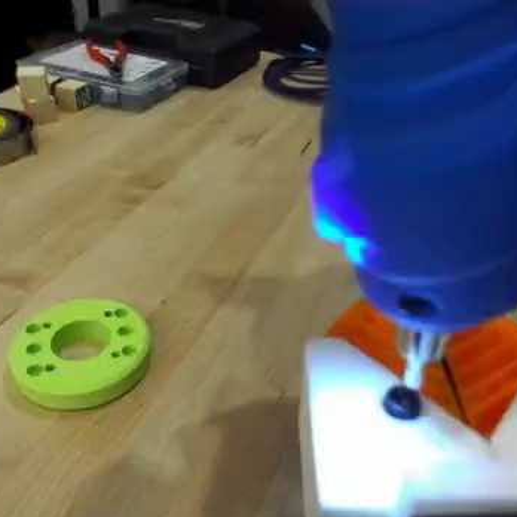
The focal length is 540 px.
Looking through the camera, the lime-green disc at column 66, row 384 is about 32.9 cm away.
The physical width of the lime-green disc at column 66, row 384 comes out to 8.6 cm.
